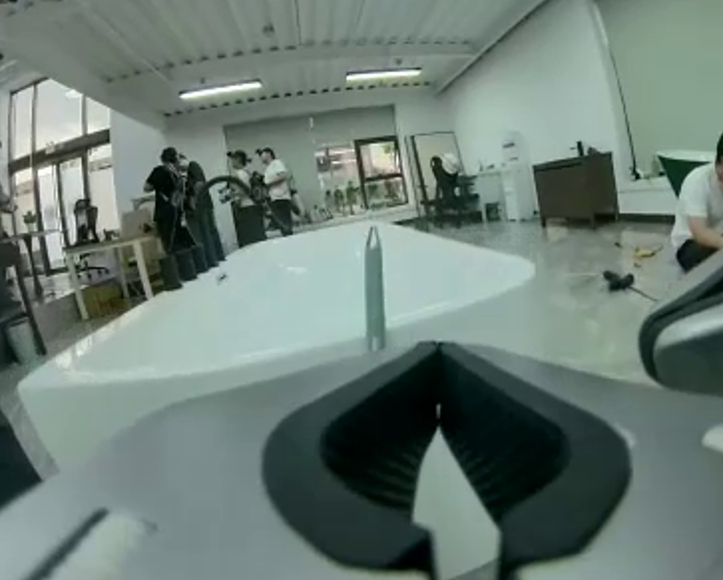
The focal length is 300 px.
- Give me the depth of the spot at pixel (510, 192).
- The spot at pixel (510, 192) sits about 11.5 ft away.
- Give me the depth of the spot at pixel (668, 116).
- The spot at pixel (668, 116) sits about 4.6 ft away.
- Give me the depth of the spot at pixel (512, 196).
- The spot at pixel (512, 196) sits about 11.4 ft away.
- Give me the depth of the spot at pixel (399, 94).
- The spot at pixel (399, 94) sits about 13.1 ft away.
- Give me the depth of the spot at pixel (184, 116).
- The spot at pixel (184, 116) sits about 13.9 ft away.
